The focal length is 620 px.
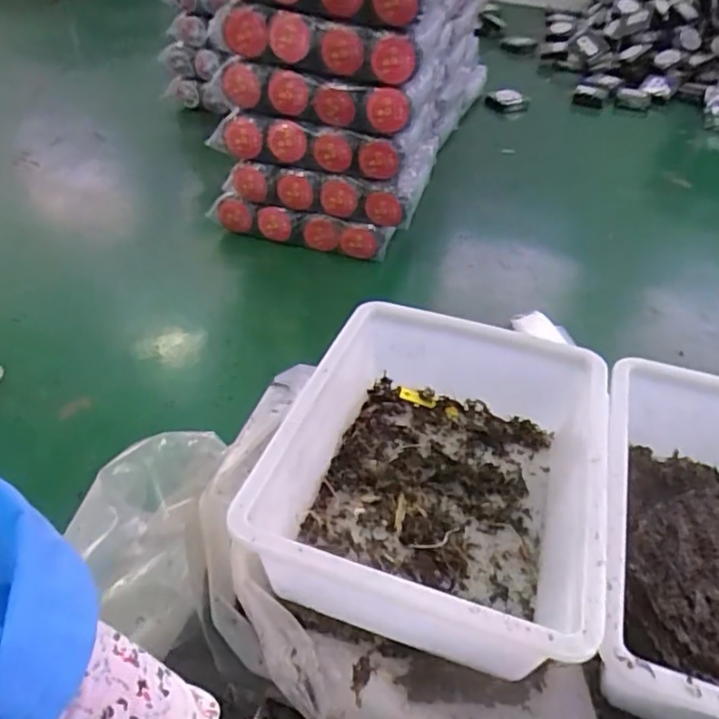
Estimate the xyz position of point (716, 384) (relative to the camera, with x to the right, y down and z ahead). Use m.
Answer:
(0.393, 0.027, 0.682)

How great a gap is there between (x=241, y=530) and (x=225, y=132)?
2.102 m

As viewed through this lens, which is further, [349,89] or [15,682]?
[349,89]

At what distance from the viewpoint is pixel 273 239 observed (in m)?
2.603

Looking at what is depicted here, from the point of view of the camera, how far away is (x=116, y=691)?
1.064 feet

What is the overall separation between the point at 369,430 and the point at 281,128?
1856 millimetres

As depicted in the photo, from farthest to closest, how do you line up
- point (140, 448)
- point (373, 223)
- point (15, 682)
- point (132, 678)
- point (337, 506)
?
1. point (373, 223)
2. point (140, 448)
3. point (337, 506)
4. point (132, 678)
5. point (15, 682)

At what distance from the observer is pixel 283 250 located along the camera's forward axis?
2.604m

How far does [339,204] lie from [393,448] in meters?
1.885

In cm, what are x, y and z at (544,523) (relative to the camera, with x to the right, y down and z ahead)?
(19.0, 16.8, 63.9)

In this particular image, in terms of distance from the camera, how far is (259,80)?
2.182m

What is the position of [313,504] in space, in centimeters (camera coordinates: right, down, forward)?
(-4.6, 14.4, 61.8)

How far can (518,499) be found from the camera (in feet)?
2.140

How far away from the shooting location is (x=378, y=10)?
196.4cm

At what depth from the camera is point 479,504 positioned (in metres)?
0.640

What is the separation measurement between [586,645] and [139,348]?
194.4 centimetres

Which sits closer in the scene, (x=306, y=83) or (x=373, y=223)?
(x=306, y=83)

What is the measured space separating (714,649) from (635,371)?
307mm

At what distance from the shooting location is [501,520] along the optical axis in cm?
62.8

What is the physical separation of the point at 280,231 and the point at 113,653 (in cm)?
233.0

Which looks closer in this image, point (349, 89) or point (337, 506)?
point (337, 506)

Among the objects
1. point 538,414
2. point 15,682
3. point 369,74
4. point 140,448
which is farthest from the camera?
point 369,74

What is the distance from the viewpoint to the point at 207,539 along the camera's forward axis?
55.7 cm
